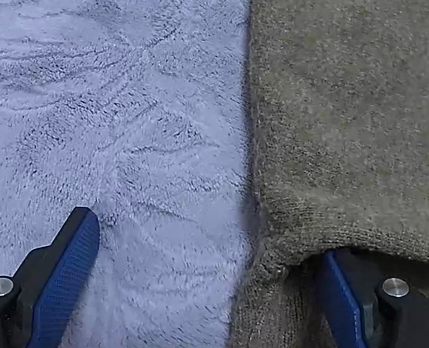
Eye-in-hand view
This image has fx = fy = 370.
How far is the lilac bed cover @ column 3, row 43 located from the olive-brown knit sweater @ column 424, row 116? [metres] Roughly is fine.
0.17 m
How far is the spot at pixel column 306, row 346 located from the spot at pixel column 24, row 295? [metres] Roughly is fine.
0.08 m
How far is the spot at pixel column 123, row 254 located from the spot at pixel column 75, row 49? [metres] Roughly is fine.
0.08 m
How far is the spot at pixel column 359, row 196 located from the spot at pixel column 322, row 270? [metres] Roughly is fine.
0.03 m
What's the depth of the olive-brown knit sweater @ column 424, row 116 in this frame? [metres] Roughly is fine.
0.13 m
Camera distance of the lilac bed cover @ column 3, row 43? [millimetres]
127 mm
